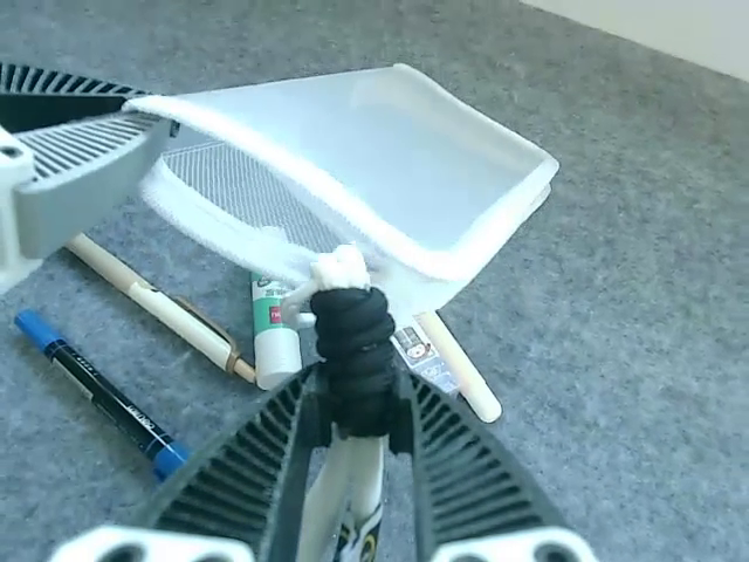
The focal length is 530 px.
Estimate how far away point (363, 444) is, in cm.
12.1
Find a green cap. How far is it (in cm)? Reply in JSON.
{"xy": [272, 334], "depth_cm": 23.1}
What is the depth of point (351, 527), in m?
0.125
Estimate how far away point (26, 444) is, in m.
0.215
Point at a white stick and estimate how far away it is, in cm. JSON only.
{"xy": [459, 372], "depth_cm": 23.6}
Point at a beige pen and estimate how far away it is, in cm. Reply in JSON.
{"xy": [153, 307], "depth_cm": 24.5}
